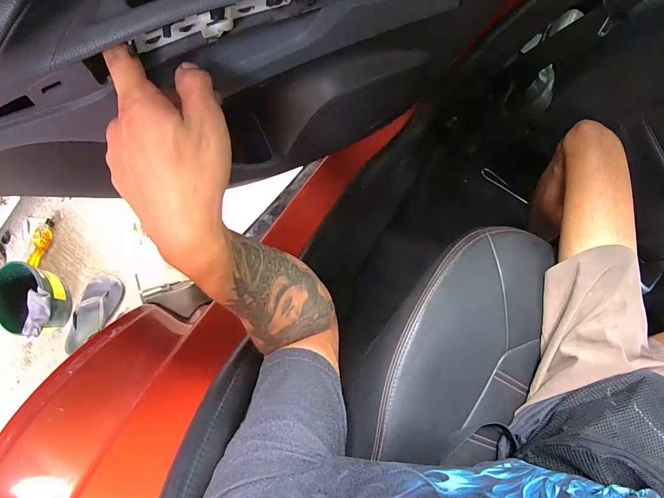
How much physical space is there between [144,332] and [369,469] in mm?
267

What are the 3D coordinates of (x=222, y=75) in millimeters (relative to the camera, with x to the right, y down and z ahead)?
(-82, -123, 235)

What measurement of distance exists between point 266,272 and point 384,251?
1.457 feet

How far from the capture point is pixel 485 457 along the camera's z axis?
0.372 meters

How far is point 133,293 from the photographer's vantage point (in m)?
0.866

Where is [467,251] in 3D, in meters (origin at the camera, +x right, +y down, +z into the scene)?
(0.154, 0.004, 0.397)

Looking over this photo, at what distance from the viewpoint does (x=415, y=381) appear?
0.347 meters

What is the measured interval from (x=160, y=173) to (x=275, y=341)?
191mm

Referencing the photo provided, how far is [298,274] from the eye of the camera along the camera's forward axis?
30.6cm

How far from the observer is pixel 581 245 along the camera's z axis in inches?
14.72

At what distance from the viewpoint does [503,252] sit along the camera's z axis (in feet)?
1.354

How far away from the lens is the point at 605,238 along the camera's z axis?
35.7cm

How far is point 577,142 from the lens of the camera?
40.7cm

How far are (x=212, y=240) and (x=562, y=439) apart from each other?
1.188ft

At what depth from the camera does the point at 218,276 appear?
0.206 metres

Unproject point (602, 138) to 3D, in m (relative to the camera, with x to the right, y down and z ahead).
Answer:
(0.375, -0.151, 0.390)
